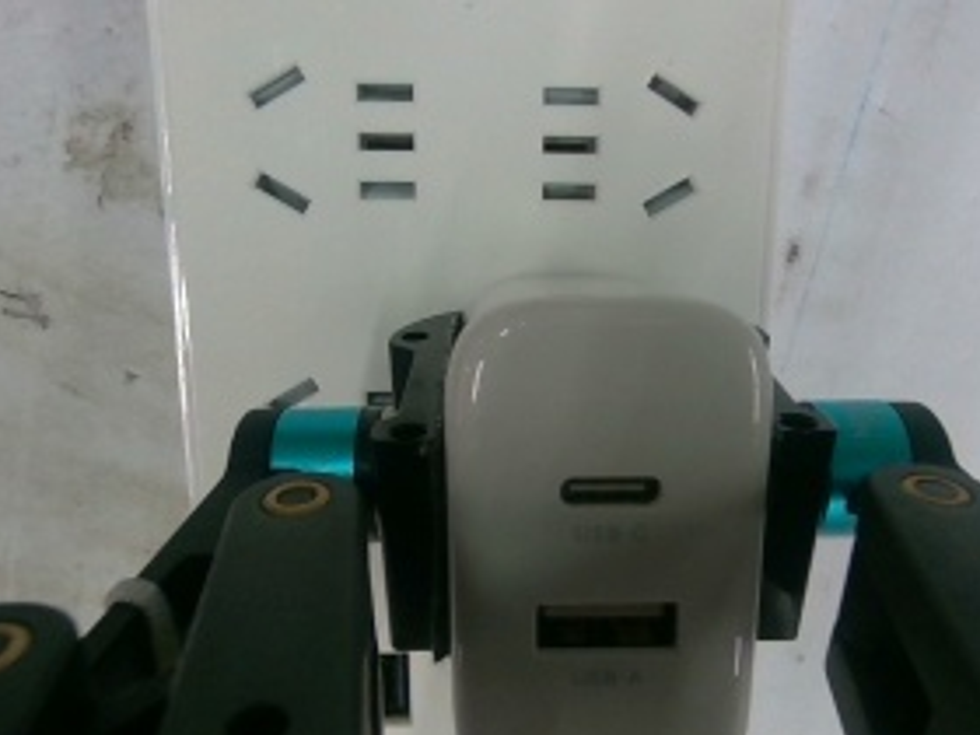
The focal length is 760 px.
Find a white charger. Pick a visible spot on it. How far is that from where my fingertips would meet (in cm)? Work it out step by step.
Where the fingertips would meet: at (569, 477), depth ~ 11.2 cm
White charger: at (600, 561), depth ~ 7.7 cm
Forward = object depth - fingertip depth = 7.7 - 11.2 = -3.5 cm
Right of the fingertips ~ 0.0 cm
Down from the fingertips ~ 0.6 cm
Total distance = sqrt(forward**2 + right**2 + down**2) = sqrt((-3.5)**2 + 0.0**2 + 0.6**2) = 3.6 cm
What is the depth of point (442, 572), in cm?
8.4
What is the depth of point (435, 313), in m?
0.109
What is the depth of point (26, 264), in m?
0.131
